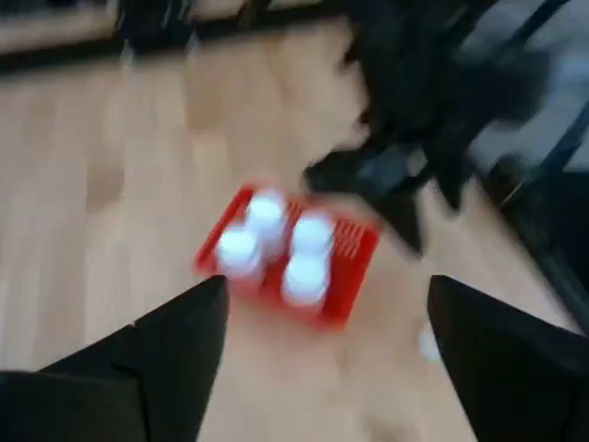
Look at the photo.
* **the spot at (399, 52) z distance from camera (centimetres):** 24.6
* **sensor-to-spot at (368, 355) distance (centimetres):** 38.9
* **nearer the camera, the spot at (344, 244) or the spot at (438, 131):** spot at (438, 131)
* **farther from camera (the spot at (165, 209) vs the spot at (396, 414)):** spot at (165, 209)
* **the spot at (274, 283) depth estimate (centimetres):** 42.4
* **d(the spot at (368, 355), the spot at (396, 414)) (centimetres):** 5.7
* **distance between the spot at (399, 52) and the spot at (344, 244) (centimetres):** 21.3
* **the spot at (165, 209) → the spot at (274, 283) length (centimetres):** 17.5
